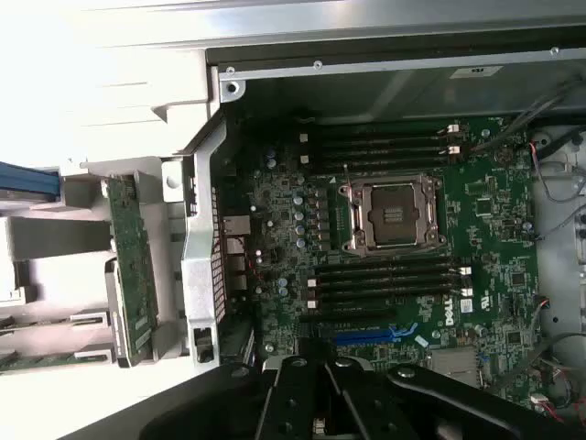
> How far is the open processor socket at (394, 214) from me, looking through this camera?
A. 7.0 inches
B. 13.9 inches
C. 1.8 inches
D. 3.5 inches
B.
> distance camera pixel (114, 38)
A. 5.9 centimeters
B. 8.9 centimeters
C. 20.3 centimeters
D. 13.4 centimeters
C.
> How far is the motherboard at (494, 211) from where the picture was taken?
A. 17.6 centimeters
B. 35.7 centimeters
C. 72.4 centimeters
B.
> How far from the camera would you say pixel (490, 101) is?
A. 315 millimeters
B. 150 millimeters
A.
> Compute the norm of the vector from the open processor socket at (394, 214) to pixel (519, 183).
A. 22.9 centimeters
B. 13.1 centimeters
B.
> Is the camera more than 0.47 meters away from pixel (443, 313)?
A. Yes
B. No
B.
